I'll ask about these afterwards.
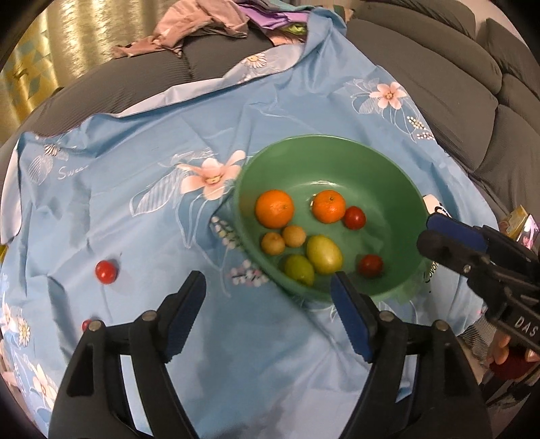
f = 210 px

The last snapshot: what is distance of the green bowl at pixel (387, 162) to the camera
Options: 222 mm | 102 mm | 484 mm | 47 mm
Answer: 222 mm
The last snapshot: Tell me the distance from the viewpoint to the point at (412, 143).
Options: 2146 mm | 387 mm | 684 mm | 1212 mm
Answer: 387 mm
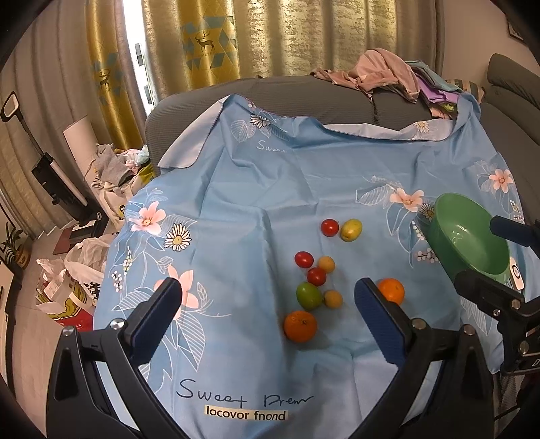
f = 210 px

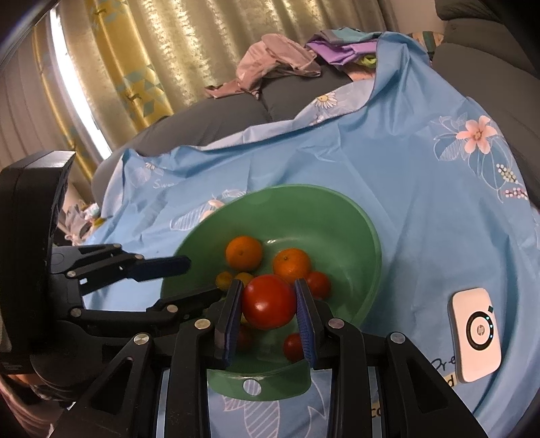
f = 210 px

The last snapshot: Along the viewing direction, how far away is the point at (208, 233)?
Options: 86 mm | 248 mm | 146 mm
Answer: 248 mm
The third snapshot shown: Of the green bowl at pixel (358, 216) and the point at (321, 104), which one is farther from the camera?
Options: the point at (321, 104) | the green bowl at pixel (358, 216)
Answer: the point at (321, 104)
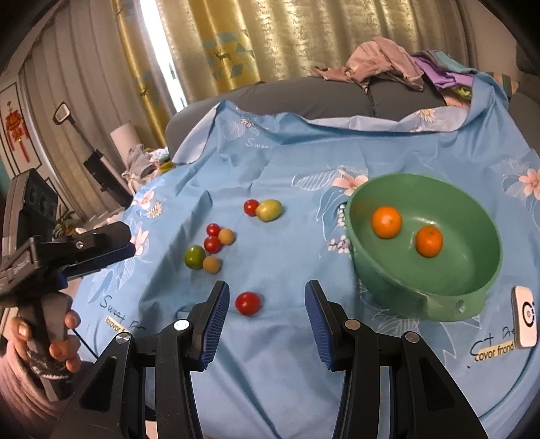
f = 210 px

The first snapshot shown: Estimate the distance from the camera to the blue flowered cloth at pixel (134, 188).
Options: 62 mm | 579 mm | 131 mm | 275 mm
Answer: 275 mm
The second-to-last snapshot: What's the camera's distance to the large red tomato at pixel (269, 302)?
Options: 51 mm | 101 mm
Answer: 101 mm
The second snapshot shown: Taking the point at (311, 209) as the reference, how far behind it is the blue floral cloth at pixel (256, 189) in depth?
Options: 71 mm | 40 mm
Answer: 71 mm
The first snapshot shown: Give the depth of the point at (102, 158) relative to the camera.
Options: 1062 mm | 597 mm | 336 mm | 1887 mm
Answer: 336 mm
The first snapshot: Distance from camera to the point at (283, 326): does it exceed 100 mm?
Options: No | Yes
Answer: Yes
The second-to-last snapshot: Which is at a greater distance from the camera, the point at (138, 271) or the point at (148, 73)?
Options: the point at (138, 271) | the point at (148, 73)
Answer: the point at (148, 73)
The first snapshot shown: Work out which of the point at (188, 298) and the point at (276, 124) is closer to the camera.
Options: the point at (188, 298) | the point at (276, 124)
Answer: the point at (188, 298)
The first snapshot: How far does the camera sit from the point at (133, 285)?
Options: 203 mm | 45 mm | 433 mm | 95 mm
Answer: 203 mm
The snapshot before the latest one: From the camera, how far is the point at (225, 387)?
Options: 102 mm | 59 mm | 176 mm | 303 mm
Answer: 102 mm
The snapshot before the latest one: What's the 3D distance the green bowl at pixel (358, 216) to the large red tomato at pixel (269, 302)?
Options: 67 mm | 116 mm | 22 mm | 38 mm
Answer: 116 mm
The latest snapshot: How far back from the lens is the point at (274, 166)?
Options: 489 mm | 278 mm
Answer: 489 mm
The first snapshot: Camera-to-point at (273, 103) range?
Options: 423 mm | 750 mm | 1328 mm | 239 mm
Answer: 423 mm
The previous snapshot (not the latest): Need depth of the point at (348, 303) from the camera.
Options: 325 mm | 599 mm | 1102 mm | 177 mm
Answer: 177 mm
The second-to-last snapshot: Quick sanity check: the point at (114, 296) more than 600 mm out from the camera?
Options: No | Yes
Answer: No
